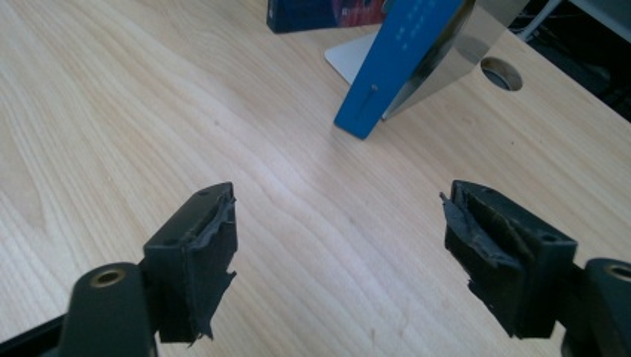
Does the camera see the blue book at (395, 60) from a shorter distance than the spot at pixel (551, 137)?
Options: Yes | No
Yes
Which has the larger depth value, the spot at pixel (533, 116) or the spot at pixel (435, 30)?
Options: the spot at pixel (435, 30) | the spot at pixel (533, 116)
the spot at pixel (533, 116)
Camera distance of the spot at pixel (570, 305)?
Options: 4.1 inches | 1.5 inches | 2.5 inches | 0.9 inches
2.5 inches
